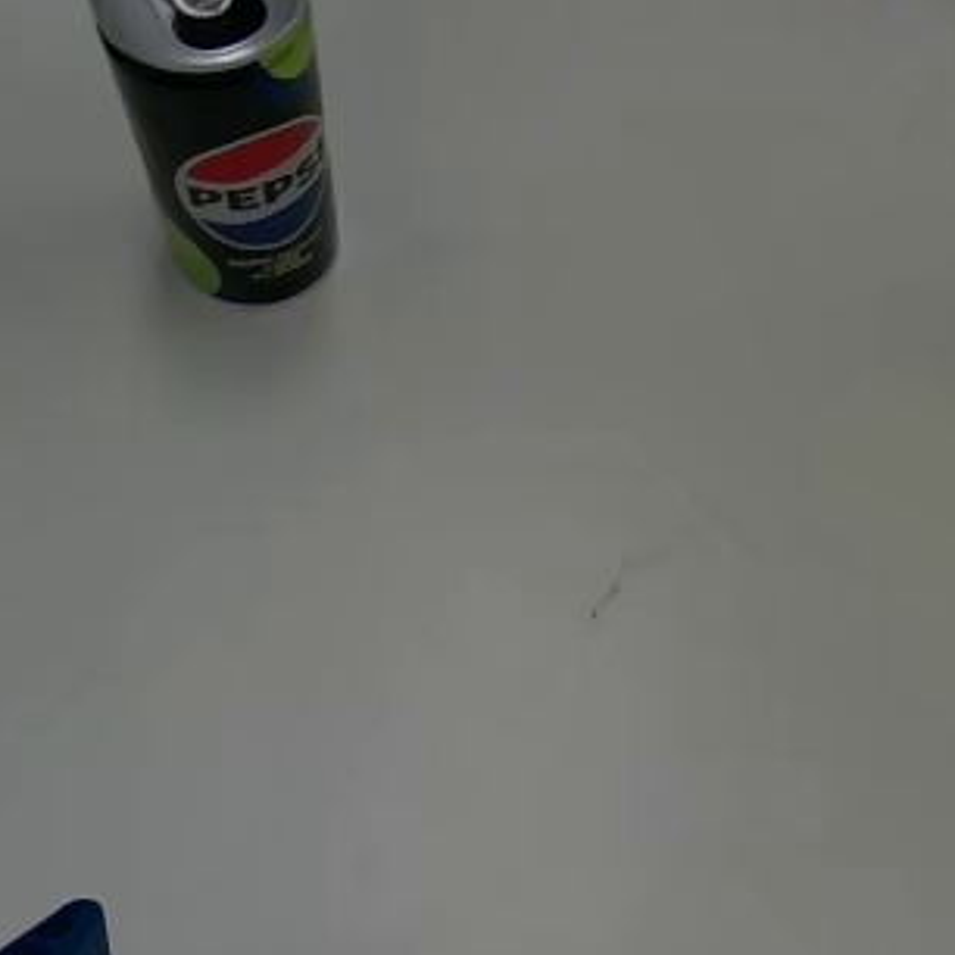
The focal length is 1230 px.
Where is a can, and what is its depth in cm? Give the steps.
Position in the image: (226, 107)
Endpoints: (134, 135), (321, 72)
Size in the image = √((321 - 134)² + (135 - 72)²) = 197 px
Actual size ≈ 5.0 cm
Depth = focal length · actual size / size in the image = 1230 · 5.0 / 197 = 31.2 cm
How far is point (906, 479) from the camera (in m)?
0.380
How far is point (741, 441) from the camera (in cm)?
37.9
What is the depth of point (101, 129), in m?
0.392
